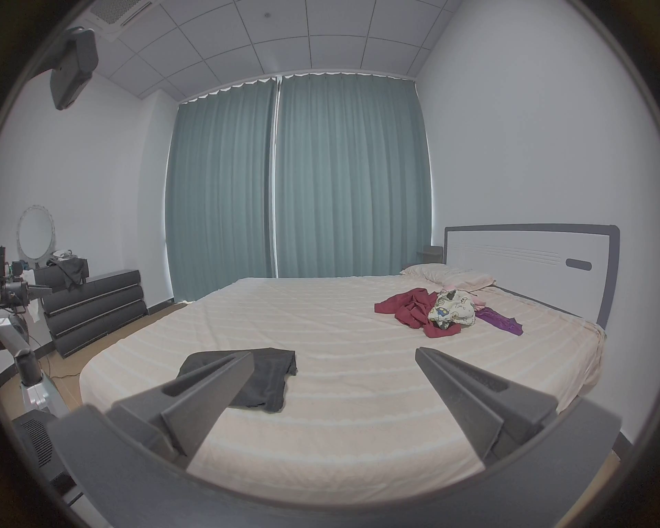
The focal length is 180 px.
<question>From where this photo was taken, how far away is the point at column 221, row 355? Reply in plain English.</question>
<answer>Measured from the camera, the point at column 221, row 355 is 17.4 inches away.</answer>
<question>the point at column 410, row 369 further than 30 inches from cam
Reply YES or NO.</question>
<answer>NO</answer>
<question>For the point at column 297, row 300 and the point at column 363, row 205, which is farther from the camera? Reply in plain English.</question>
<answer>For the point at column 297, row 300 versus the point at column 363, row 205, the deeper object is the point at column 363, row 205.</answer>
<question>How far apart, point to point, are the point at column 297, row 300 and the point at column 221, row 355? Reply in plain English.</question>
<answer>Between the point at column 297, row 300 and the point at column 221, row 355, the distance is 23.8 inches.</answer>
<question>Tell me: the point at column 310, row 299 or the point at column 456, row 238, which is nearer the camera? Reply in plain English.</question>
<answer>Weighing the point at column 310, row 299 against the point at column 456, row 238 for camera distance, the nearer is the point at column 310, row 299.</answer>
<question>The point at column 410, row 369 and the point at column 363, row 205: distance? Reply in plain English.</question>
<answer>Going straight from the point at column 410, row 369 to the point at column 363, row 205 covers 67.3 inches.</answer>
<question>Based on this photo, what's the distance between the point at column 310, row 299 and the point at column 173, row 267? Reply in plain English.</question>
<answer>The distance separating the point at column 310, row 299 and the point at column 173, row 267 is roughly 84.6 inches.</answer>
<question>Along the viewing direction, how far away is the point at column 173, row 267? Reply in plain English.</question>
<answer>The distance between the lens and the point at column 173, row 267 is 74.9 inches.</answer>
